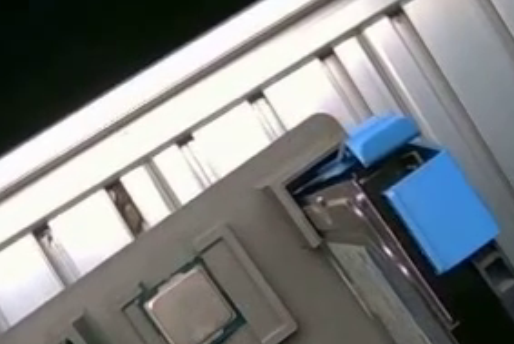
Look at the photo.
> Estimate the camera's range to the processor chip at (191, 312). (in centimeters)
32.3
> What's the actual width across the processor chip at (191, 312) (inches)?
1.2
